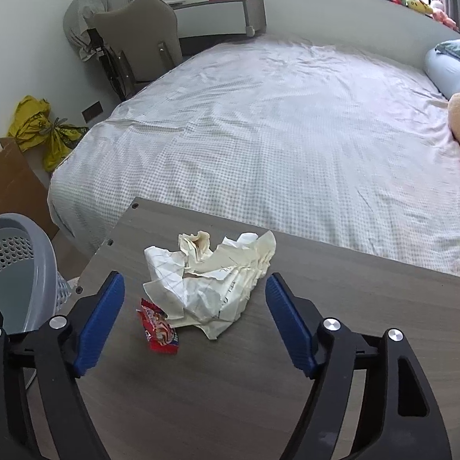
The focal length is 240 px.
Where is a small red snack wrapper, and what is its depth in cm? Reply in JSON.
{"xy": [159, 328], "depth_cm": 14.6}
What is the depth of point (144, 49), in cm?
96.1
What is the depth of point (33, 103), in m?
0.960
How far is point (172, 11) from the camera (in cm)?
74.4
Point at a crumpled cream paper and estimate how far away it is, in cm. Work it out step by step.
Position in the image: (211, 276)
Edges: (143, 285), (256, 286)
Size in the image = √((256 - 143)² + (286 - 285)²) = 113 px
Physical size ≈ 6.9 cm
Depth = focal length × physical size / size in the image = 240 × 6.9 / 113 = 14.7 cm
